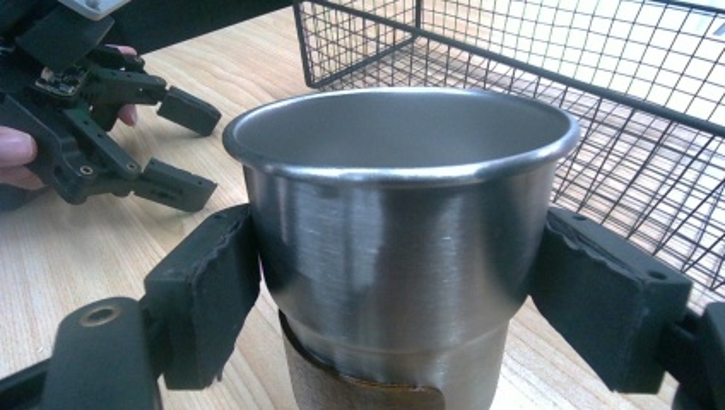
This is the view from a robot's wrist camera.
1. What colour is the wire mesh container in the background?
The wire mesh container is black.
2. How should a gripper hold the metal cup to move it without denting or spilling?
Grip it gently but firmly on opposite sides and keep it upright.
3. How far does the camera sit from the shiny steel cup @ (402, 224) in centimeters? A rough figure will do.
Approx. 6 cm.
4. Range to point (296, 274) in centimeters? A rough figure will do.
Approx. 7 cm.
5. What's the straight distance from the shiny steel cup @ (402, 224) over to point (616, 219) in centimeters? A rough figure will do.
Approx. 20 cm.
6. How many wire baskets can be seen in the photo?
There is one wire basket.
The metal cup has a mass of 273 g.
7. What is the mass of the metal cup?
The metal cup has a mass of 273 g.
